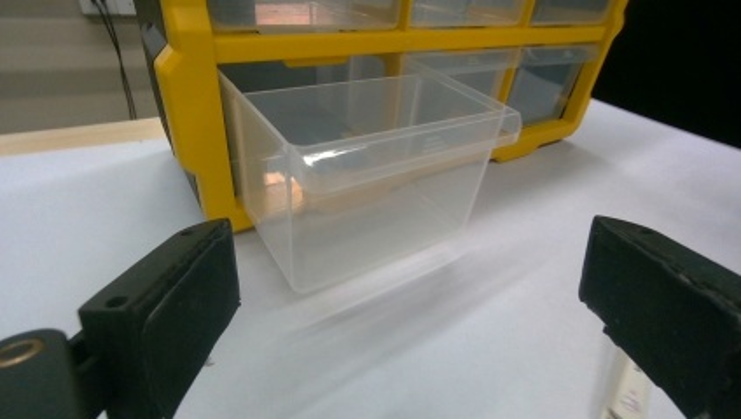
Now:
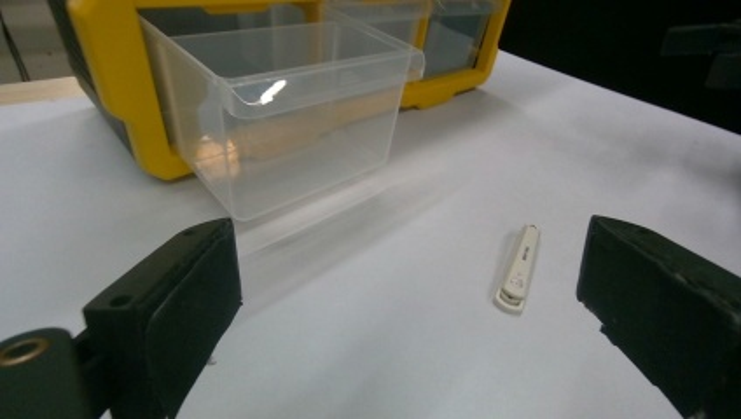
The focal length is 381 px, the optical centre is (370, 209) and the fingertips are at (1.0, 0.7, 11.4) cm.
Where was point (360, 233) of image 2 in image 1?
[431, 310]
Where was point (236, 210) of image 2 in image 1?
[295, 279]
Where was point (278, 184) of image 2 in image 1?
[343, 253]
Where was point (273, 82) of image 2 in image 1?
[348, 151]
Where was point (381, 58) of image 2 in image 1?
[470, 121]
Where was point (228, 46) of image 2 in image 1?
[303, 100]
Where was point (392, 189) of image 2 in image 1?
[469, 257]
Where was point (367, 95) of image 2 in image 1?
[450, 159]
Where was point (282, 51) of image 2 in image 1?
[358, 104]
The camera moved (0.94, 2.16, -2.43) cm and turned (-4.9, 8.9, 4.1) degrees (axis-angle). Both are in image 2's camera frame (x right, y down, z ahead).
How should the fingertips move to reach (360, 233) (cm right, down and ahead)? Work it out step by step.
In image 1: (431, 310)
Lens distortion: small
Corrected for the turn = (431, 310) rotated by (4.9, -8.9, -4.1) degrees = (376, 272)
Disparity in y = 272 - 233 = 39 px
Pixels from centre = 272 - 209 = 63 px
Depth = (focal length × move down - pixels from centre × move ahead) / disparity = (381 × 2.16 - 63 × (-2.43)) / 39 = (822.96 - (-153.09)) / 39 = 976.05 / 39 = 25.0 cm
Right of the camera = (x - centre x) × depth / focal length = (360 - 370) × 25.0 / 381 = -0.7 cm
Down from the camera = (y - centre y) × depth / focal length = (233 - 209) × 25.0 / 381 = 1.6 cm
From the fingertips = (right, down, depth) - fingertips = (-0.7, 1.6, 25.0) - (1.0, 0.7, 11.4) = (-1.7, 0.9, 13.6) cm
Is that point where the fingertips would close? no
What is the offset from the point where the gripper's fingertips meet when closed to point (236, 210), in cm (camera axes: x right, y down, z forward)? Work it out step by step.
In image 1: (295, 279)
Lens distortion: small
Corrected for the turn = (295, 279) rotated by (4.9, -8.9, -4.1) degrees = (237, 255)
Disparity in y = 255 - 210 = 45 px
Pixels from centre = 255 - 209 = 46 px
Depth = (focal length × move down - pixels from centre × move ahead) / disparity = (381 × 2.16 - 46 × (-2.43)) / 45 = (822.96 - (-111.78)) / 45 = 934.74 / 45 = 20.8 cm
Right of the camera = (x - centre x) × depth / focal length = (236 - 370) × 20.8 / 381 = -7.3 cm
Down from the camera = (y - centre y) × depth / focal length = (210 - 209) × 20.8 / 381 = 0.1 cm
From the fingertips = (right, down, depth) - fingertips = (-7.3, 0.1, 20.8) - (1.0, 0.7, 11.4) = (-8.3, -0.6, 9.4) cm
Is that point where the fingertips would close? no
